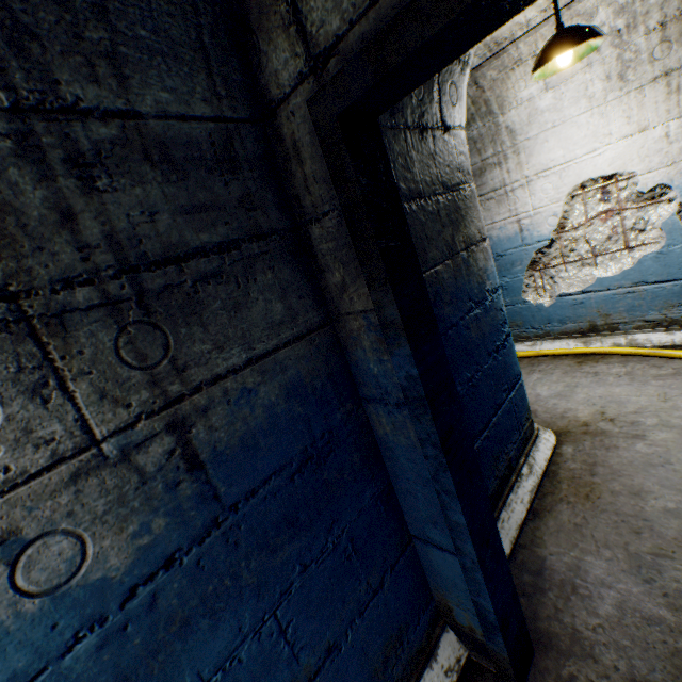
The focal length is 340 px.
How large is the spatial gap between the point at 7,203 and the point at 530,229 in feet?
13.5

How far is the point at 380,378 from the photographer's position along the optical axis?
1.18m

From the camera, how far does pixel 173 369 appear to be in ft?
2.78

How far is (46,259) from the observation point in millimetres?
698

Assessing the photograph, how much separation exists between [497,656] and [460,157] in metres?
2.41

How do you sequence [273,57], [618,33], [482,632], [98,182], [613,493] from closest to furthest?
[98,182] → [273,57] → [482,632] → [613,493] → [618,33]

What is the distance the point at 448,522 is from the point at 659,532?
136cm

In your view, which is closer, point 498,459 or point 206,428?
point 206,428

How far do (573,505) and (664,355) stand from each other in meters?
2.04

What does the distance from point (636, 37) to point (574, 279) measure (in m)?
1.94

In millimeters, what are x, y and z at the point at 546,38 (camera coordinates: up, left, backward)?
(2454, -1666, -2770)

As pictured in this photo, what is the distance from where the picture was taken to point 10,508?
63 cm

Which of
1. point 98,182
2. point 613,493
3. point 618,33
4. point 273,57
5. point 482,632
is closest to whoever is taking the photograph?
point 98,182

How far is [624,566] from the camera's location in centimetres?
162

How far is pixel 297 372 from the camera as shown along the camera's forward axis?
1.10m

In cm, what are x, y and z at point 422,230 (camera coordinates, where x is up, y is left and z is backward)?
(54, -40, -168)

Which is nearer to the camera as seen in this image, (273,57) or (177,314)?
(177,314)

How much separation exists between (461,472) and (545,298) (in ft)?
11.1

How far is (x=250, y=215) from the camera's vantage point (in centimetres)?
103

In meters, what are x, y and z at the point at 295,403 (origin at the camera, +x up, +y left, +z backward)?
(-0.20, 0.14, -1.09)

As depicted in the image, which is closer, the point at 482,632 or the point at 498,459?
the point at 482,632

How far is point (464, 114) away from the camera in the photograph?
205 centimetres

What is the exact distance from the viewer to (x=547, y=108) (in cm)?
314
